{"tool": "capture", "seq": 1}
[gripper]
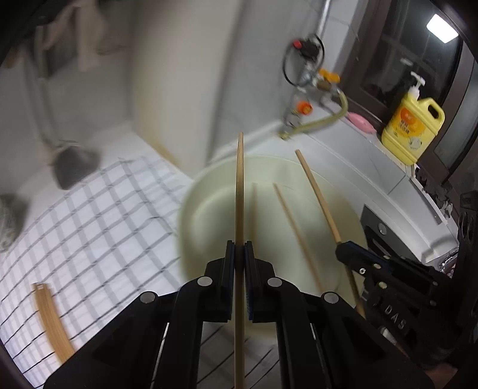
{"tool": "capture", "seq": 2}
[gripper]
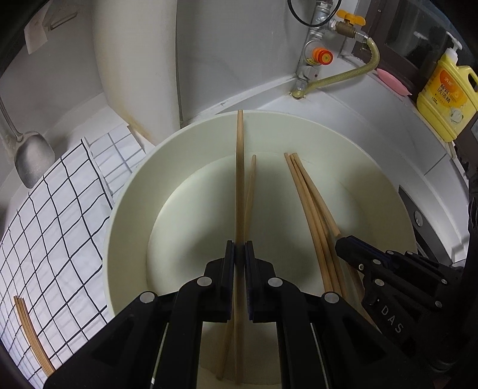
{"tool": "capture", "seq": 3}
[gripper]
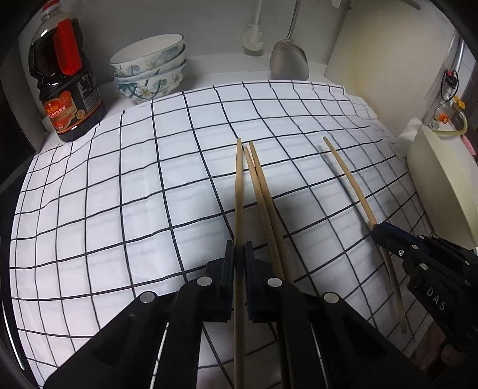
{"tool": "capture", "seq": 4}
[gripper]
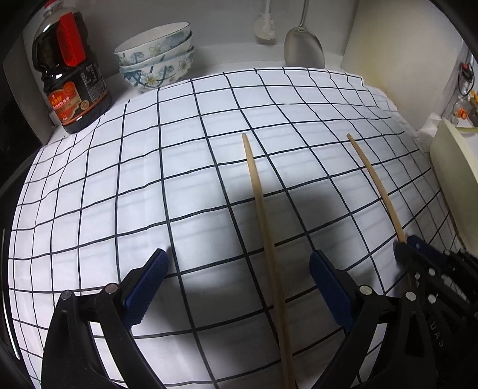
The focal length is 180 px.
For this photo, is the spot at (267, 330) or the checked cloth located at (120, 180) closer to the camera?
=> spot at (267, 330)
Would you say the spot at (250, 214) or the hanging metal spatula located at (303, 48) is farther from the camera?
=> hanging metal spatula located at (303, 48)
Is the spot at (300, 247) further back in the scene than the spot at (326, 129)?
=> No.
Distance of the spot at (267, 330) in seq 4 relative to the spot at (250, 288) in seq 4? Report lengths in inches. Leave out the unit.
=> 1.2
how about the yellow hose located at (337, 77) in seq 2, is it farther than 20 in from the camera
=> No.
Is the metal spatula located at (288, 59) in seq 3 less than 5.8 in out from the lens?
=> No.
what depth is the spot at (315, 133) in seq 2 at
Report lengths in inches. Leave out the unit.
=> 7.7
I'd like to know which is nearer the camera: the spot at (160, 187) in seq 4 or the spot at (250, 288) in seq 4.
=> spot at (250, 288) in seq 4
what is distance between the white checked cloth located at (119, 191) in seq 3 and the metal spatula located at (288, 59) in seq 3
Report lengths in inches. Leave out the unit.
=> 13.5
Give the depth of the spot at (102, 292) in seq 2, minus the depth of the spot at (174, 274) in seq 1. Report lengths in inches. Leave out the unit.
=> -3.7
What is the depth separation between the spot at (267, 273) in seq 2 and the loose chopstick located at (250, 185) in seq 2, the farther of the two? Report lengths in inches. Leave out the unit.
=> 4.3
